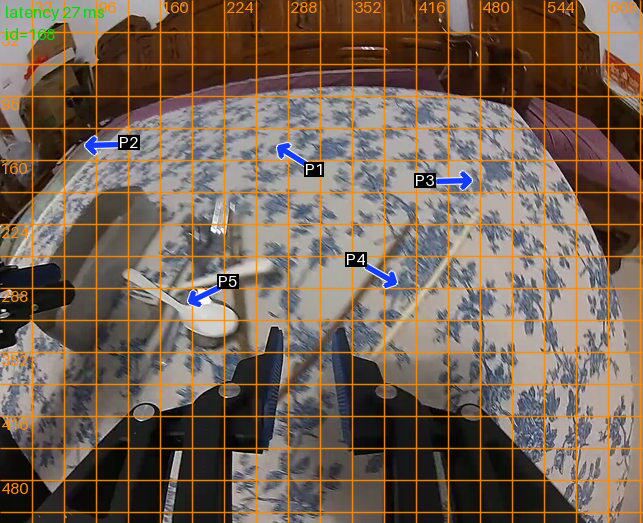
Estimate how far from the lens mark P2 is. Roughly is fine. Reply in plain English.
About 699 mm.
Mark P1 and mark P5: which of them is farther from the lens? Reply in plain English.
Mark P1 is deeper.
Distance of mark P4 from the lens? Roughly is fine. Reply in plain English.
About 228 mm.
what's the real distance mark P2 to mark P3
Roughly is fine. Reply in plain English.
Somewhere around 1156 mm.
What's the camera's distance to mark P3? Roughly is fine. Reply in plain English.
299 mm.
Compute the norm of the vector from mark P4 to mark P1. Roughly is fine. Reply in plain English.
They're about 270 mm apart.
